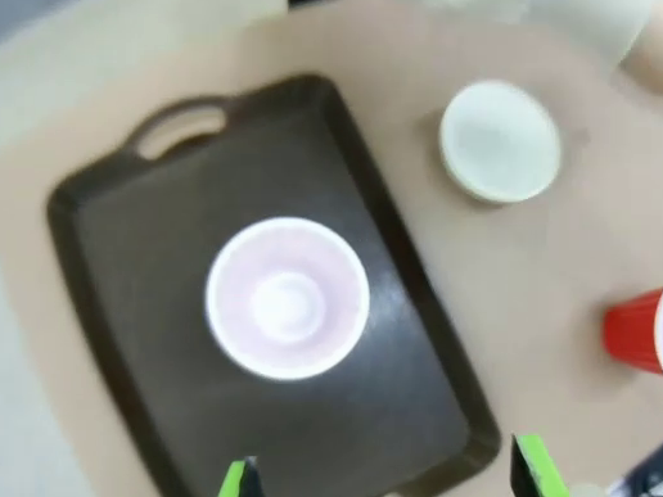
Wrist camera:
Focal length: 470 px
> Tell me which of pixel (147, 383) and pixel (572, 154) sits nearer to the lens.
pixel (147, 383)
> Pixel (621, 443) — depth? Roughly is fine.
39 centimeters
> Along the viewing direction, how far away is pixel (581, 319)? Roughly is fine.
42 centimeters
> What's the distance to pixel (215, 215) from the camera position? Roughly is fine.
40 centimeters
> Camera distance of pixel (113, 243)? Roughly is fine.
38 centimeters
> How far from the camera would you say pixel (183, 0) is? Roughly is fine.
117 centimeters
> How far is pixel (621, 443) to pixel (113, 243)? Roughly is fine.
54 centimeters
